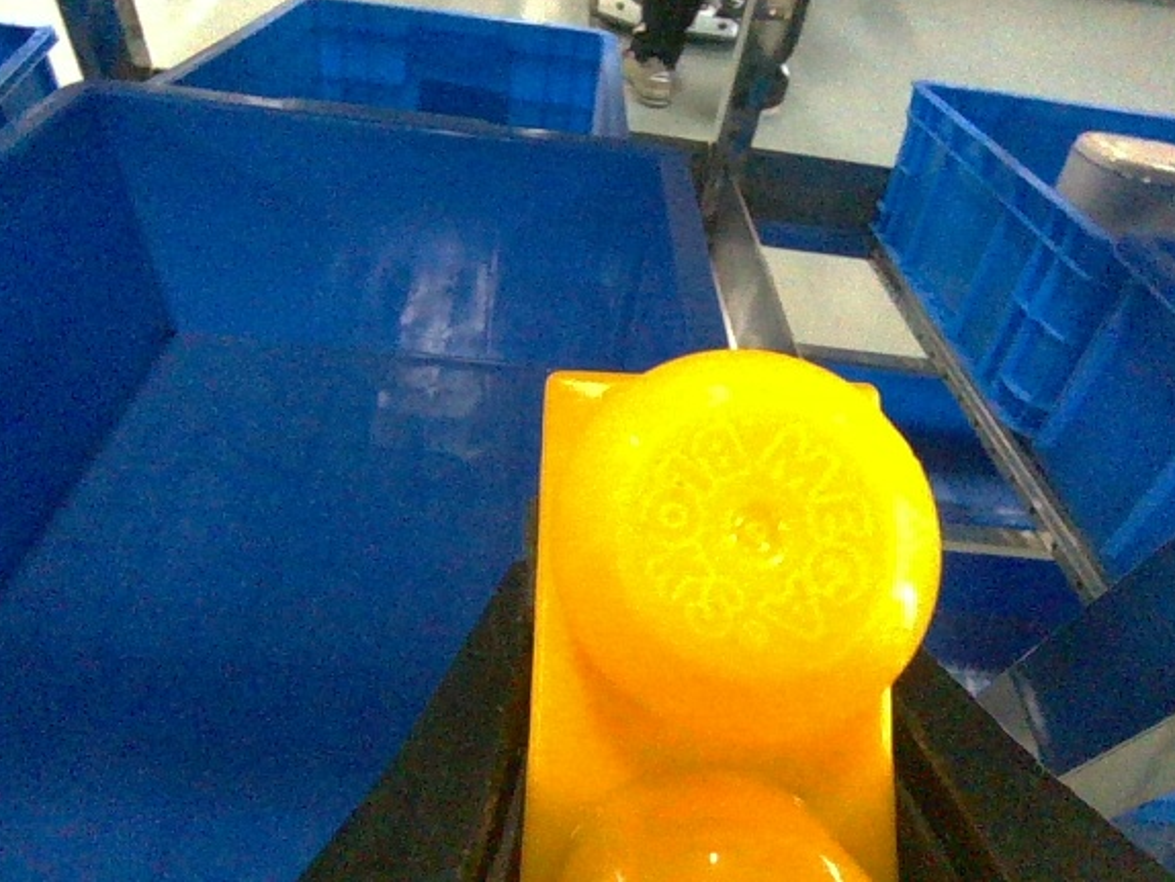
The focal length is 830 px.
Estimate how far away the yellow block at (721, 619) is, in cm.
6.6
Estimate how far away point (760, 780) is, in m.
0.070
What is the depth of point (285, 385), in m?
0.545
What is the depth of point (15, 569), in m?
0.406
